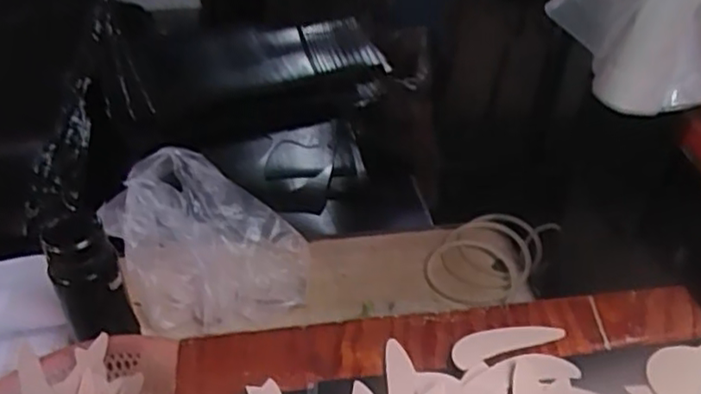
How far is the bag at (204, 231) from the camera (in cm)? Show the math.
Endpoints: (108, 233), (301, 235)
True size ~ 26.4 cm
Apparent size = sqrt((301 - 108)**2 + (235 - 233)**2) = 193 px
Focal length ~ 660 px
Distance from the camera = focal length * true size / apparent size = 660 * 26.4 / 193 = 90.3 cm
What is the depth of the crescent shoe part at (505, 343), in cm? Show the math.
Endpoints: (454, 364), (562, 329)
True size ~ 9.4 cm
Apparent size = sqrt((562 - 454)**2 + (364 - 329)**2) = 114 px
Distance from the camera = focal length * true size / apparent size = 660 * 9.4 / 114 = 54.4 cm
